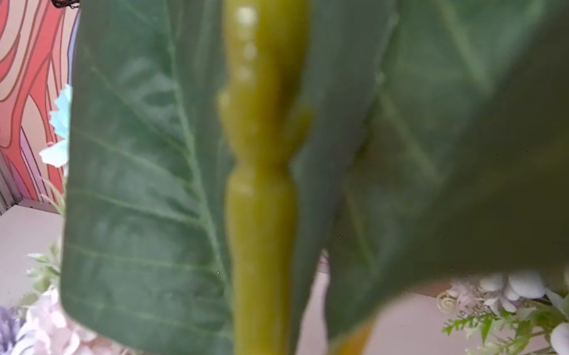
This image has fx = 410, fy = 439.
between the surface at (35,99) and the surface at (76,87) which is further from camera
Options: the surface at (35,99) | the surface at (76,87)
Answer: the surface at (35,99)
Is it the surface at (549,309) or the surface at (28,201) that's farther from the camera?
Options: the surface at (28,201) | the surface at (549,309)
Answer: the surface at (28,201)
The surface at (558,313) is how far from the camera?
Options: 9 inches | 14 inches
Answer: 9 inches
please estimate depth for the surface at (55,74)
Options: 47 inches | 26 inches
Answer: 26 inches
